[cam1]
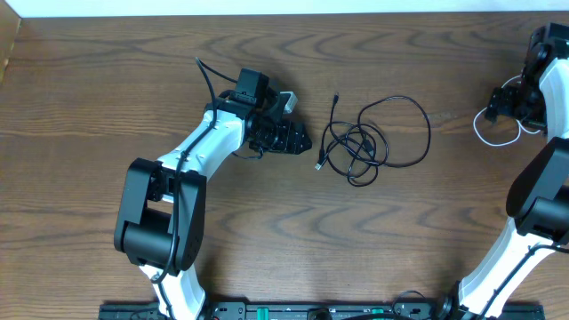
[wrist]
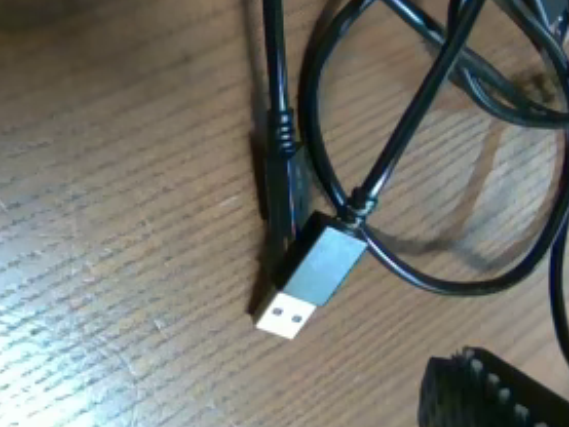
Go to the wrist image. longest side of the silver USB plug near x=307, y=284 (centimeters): 3.3
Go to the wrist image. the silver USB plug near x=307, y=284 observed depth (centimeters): 16.6
